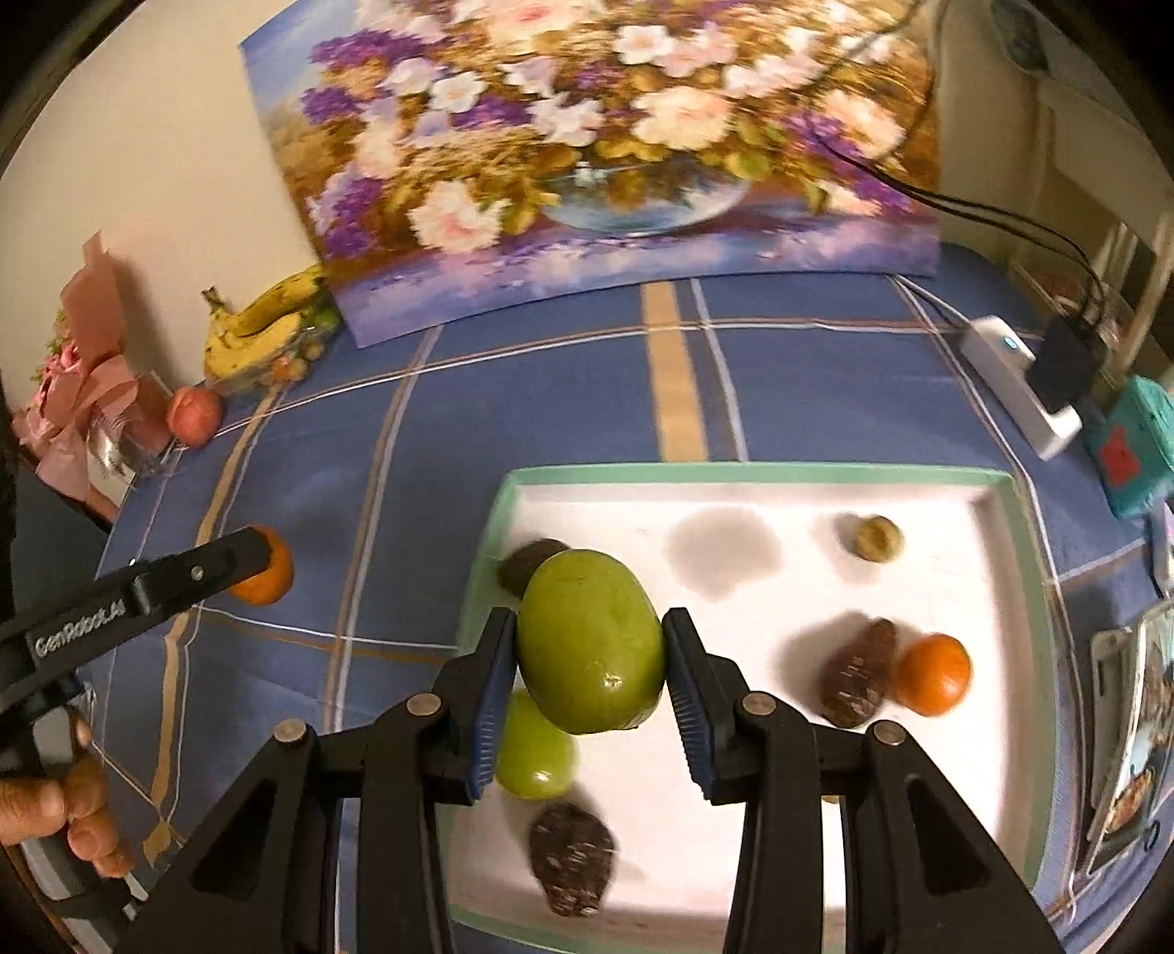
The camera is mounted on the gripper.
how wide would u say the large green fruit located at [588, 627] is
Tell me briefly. 3.4 cm, roughly.
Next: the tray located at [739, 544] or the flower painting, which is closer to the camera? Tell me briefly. the tray
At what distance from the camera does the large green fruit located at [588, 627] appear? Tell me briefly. Somewhere near 9.7 cm.
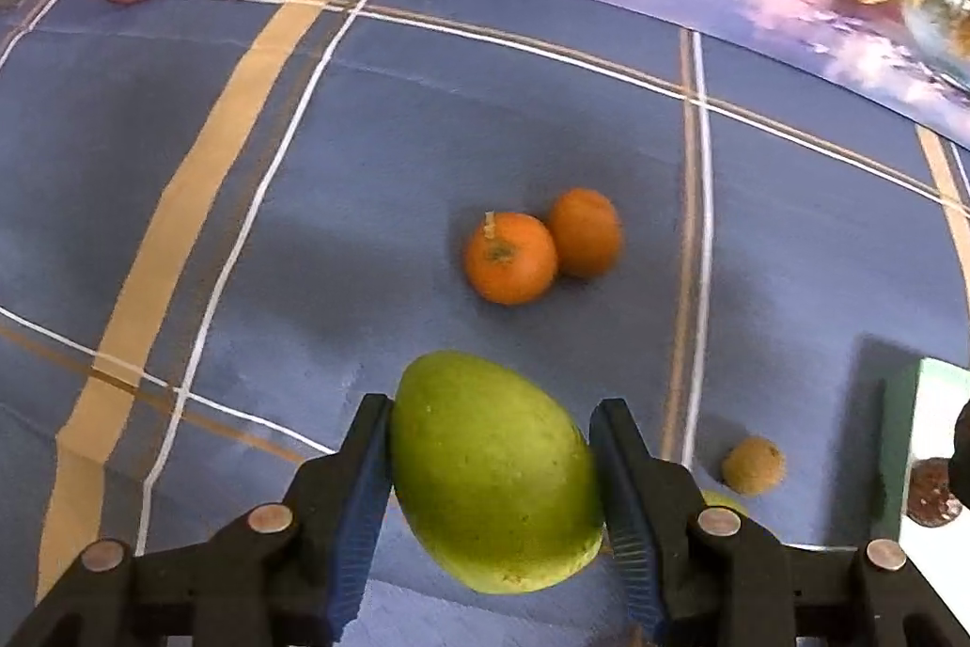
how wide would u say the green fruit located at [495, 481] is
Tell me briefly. 3.6 cm, roughly.
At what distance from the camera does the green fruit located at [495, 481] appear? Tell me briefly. Somewhere near 9.0 cm.
